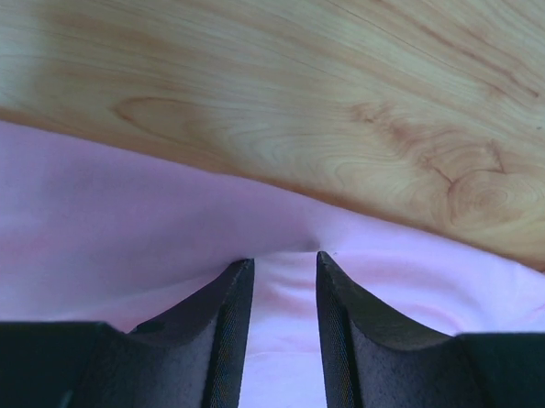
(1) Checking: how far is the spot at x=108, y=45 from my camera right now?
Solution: 9.6 cm.
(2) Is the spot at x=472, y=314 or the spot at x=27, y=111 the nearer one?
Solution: Going with the spot at x=27, y=111.
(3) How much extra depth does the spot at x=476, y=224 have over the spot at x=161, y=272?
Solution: Roughly 8.5 cm.
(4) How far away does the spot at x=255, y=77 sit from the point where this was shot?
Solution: 11.7 cm or so.
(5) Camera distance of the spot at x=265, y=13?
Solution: Somewhere near 10.9 cm.
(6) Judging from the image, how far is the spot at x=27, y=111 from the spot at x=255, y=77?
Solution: About 6.5 cm, straight-line.
